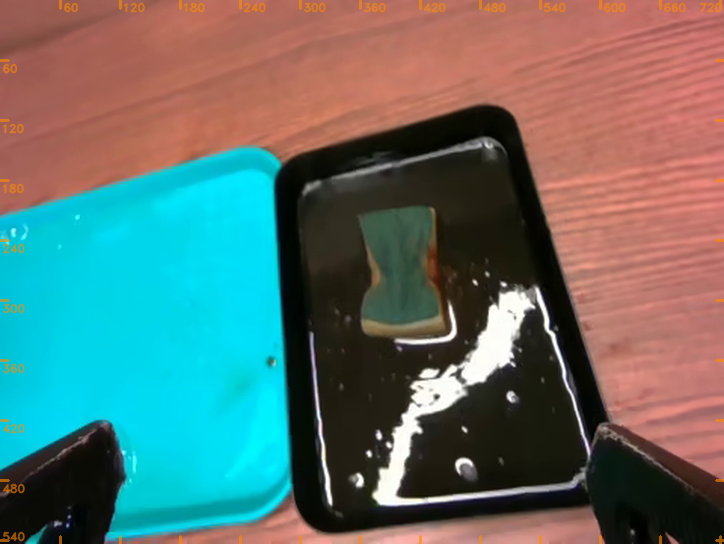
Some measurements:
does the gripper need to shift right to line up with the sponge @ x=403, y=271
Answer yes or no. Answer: Yes
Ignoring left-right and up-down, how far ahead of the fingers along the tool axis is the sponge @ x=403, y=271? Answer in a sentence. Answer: The along-axis distance from the fingertips to the sponge @ x=403, y=271 works out to 24.2 cm.
